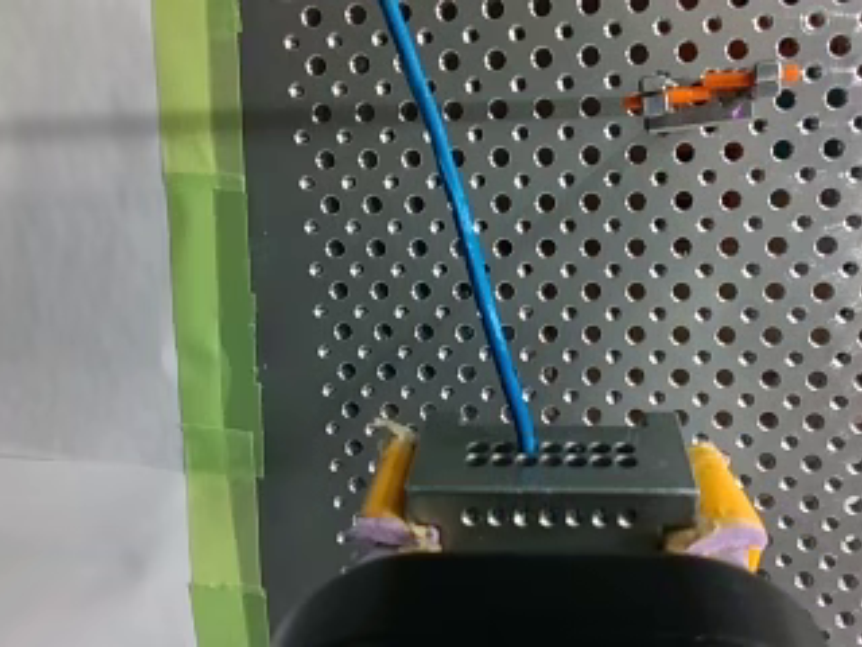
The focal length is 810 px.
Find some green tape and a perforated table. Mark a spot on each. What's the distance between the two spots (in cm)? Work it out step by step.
Green tape: pixel (211, 270), depth ~ 39.0 cm
Perforated table: pixel (844, 405), depth ~ 36.6 cm
Offset across the image ~ 30.1 cm
Depth offset = 39.0 - 36.6 = 2.4 cm
Straight-line distance = sqrt(offset across the image**2 + depth offset**2) = sqrt(30.1**2 + 2.4**2) = 30.2 cm
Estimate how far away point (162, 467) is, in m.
0.426
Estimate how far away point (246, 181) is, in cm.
37.6
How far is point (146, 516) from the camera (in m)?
0.436
